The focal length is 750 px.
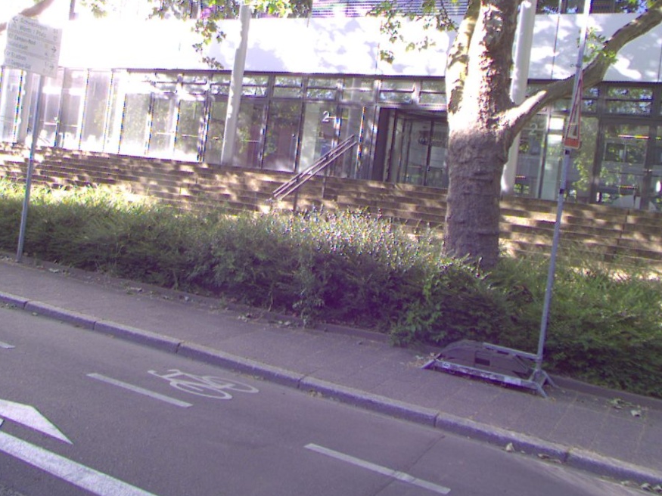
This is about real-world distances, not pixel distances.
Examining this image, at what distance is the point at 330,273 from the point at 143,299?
2498 millimetres

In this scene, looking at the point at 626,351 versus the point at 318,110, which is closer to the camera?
the point at 626,351

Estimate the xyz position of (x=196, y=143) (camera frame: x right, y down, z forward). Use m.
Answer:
(-5.64, -4.21, 30.65)

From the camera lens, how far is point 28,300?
8445 mm

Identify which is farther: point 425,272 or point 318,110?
point 318,110

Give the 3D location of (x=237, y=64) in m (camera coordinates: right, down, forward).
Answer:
(-2.54, -4.81, 19.99)

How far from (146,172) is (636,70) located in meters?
13.0

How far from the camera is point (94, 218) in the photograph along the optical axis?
11.7 m

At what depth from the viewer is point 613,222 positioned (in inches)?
604

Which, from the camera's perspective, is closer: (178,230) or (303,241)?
(303,241)

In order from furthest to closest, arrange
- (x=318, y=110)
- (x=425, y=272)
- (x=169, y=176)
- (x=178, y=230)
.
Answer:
(x=318, y=110), (x=169, y=176), (x=178, y=230), (x=425, y=272)

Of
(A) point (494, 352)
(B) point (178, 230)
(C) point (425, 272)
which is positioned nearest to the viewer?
(A) point (494, 352)

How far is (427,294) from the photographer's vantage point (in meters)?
8.28

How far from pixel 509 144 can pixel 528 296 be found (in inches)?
66.4

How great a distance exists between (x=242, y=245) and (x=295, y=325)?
1.29 meters

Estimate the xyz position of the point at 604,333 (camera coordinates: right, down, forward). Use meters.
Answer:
(2.71, 0.81, 7.94)

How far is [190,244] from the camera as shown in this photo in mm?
10385

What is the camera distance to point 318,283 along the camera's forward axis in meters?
8.92

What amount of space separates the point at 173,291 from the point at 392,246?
9.67ft

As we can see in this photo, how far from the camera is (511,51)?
29.0ft

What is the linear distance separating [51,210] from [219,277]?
161 inches

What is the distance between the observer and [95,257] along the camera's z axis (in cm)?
1057

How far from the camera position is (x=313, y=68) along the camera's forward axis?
919 inches
